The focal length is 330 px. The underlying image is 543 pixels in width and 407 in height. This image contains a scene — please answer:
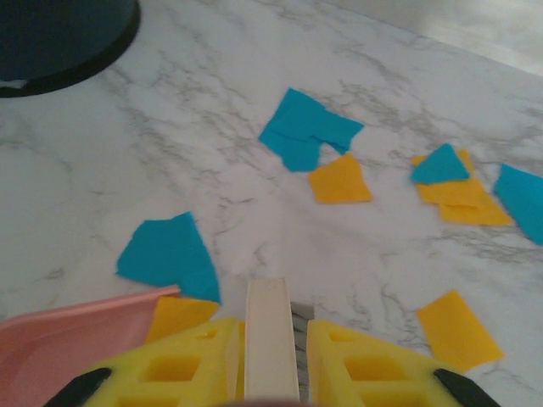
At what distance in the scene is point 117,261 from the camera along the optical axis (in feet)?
0.83

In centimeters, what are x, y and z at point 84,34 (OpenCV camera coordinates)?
(-17.6, -16.2, 31.1)

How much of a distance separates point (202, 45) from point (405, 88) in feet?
0.76

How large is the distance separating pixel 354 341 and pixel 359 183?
24.0cm

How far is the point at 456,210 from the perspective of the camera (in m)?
0.30

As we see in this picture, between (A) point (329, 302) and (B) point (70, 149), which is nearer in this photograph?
(A) point (329, 302)

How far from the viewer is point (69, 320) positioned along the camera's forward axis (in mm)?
221

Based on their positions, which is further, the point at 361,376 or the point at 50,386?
the point at 50,386

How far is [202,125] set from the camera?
1.047ft

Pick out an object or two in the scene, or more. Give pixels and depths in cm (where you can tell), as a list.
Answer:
- cream brush (270, 327)
- table (127, 153): 29.8 cm

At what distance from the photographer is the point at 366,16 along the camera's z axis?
1.383ft

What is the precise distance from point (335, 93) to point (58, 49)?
26.9 centimetres

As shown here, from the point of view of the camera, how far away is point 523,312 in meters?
0.26

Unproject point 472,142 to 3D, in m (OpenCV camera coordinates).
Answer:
(0.204, -0.064, 0.336)

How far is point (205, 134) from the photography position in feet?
1.03

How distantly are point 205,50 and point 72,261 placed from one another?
0.26m

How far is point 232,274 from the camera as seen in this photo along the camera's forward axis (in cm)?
25.5

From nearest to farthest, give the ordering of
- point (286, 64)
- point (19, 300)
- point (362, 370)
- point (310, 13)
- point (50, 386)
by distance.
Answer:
point (362, 370)
point (50, 386)
point (19, 300)
point (286, 64)
point (310, 13)
